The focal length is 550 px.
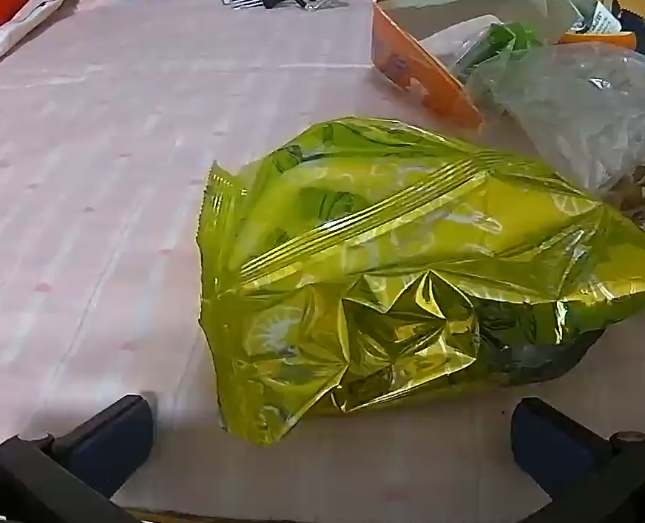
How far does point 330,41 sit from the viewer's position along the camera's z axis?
1.363 ft

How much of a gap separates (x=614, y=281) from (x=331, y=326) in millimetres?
77

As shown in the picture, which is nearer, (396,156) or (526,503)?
(526,503)

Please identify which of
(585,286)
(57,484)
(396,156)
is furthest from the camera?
(396,156)

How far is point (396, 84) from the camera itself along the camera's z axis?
337 millimetres

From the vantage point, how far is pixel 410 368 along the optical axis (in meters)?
0.141

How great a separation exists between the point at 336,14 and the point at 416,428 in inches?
17.17

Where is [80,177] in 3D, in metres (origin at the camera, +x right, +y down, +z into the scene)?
(-0.122, -0.042, 0.258)

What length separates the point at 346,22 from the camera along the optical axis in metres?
0.465

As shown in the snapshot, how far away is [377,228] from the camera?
6.52 inches

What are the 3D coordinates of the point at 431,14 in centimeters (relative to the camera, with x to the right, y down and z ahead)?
(5.4, -12.4, 25.3)

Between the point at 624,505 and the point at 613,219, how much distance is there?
0.101m

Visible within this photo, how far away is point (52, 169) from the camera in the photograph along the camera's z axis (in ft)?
0.864

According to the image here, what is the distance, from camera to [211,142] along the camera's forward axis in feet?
0.922

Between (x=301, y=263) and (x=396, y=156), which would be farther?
(x=396, y=156)

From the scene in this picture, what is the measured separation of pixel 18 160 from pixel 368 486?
25.4cm

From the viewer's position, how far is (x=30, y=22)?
467 millimetres

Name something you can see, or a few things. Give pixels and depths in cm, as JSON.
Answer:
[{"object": "yellow-green foil bag", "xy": [397, 272], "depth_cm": 14.7}]
